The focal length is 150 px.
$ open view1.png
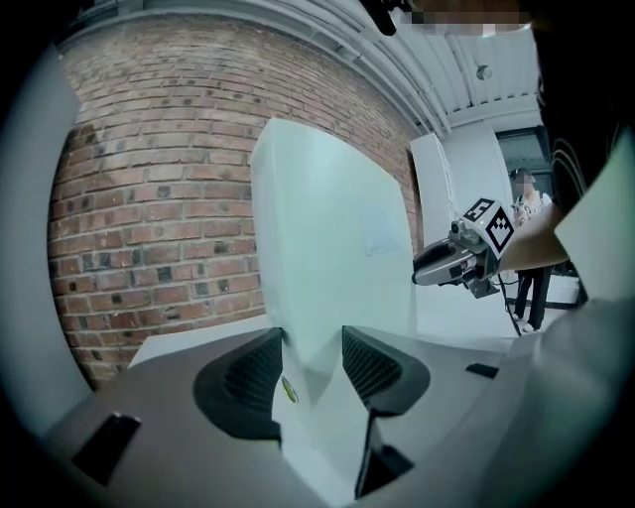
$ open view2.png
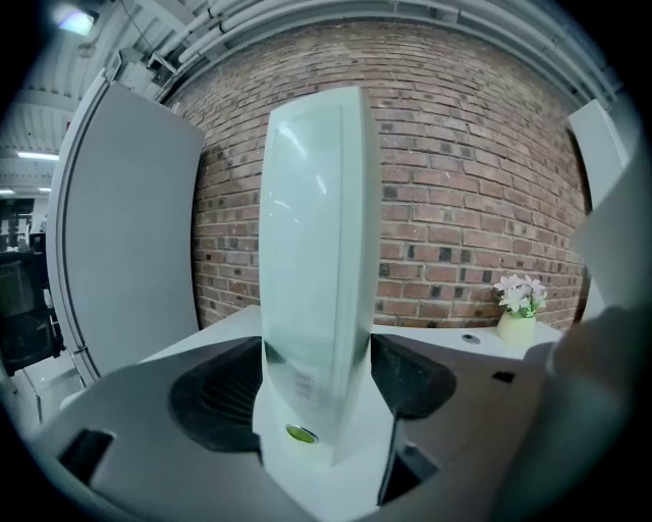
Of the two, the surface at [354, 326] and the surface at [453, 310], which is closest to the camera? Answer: The surface at [354, 326]
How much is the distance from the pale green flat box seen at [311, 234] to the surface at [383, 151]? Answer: About 52.2 cm
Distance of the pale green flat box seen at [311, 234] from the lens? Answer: About 6.5 cm
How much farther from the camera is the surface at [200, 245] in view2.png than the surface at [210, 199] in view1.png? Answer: 23.8 cm
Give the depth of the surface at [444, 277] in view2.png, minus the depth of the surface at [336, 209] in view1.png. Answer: 29.5 cm
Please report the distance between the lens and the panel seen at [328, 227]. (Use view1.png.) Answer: About 10.7 cm
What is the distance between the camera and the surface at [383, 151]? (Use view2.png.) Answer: About 41.0 cm
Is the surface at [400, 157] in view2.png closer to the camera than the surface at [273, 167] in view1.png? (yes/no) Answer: No
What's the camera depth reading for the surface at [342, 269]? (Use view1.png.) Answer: About 11.1 cm
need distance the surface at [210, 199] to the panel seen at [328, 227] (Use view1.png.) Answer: About 44.8 cm
